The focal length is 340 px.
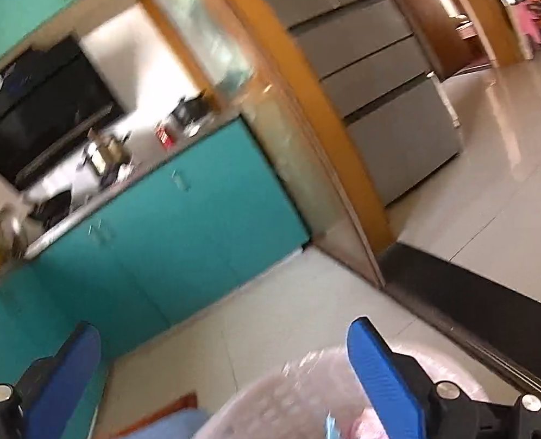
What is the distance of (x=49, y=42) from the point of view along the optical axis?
1366 millimetres

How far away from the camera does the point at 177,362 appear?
128.2 centimetres

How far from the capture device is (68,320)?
1334mm

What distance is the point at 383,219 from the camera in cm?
124.6

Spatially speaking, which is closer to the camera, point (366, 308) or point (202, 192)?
point (366, 308)

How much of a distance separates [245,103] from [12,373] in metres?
1.38

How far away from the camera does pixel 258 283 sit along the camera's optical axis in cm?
155.4

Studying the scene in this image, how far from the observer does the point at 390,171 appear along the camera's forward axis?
1531 mm

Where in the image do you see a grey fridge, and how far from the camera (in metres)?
(366,41), 1.397 metres

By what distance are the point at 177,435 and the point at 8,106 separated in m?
1.89

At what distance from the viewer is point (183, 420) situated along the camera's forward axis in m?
0.36

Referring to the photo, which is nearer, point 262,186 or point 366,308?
point 366,308

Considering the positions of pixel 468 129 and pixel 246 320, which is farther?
pixel 468 129

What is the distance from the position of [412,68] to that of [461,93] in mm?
1286

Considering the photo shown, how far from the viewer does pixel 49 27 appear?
124.0 cm

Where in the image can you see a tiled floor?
(529, 183)

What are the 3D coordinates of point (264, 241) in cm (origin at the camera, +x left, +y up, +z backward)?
(2.9, -10.6, -159.2)

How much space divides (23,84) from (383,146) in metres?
1.90

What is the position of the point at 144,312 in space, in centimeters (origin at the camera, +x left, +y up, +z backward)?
(59.5, -44.5, -147.5)
